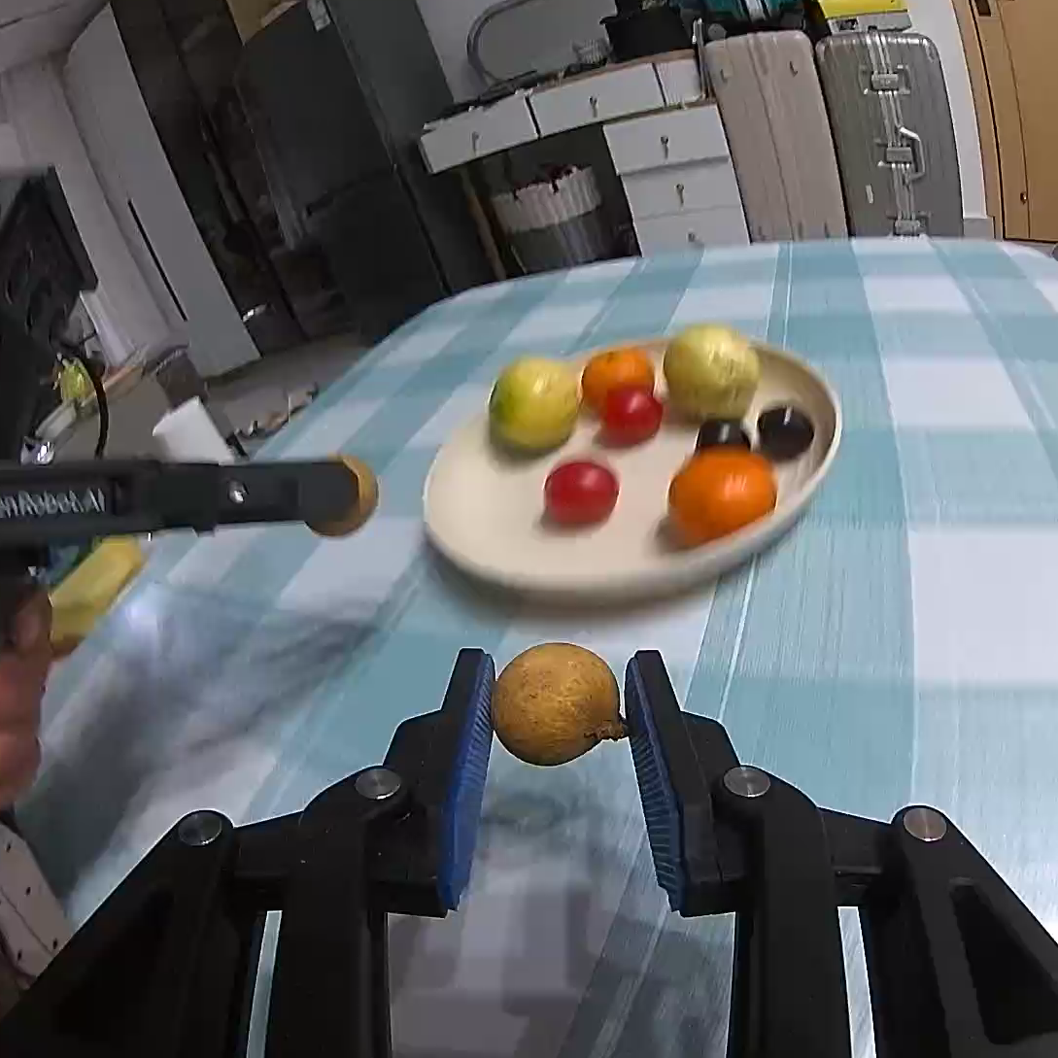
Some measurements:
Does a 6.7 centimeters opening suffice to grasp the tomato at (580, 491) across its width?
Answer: Yes
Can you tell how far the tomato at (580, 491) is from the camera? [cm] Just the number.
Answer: 25
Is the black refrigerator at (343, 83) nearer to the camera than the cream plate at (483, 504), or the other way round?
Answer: cream plate
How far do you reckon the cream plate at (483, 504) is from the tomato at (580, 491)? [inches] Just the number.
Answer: 3
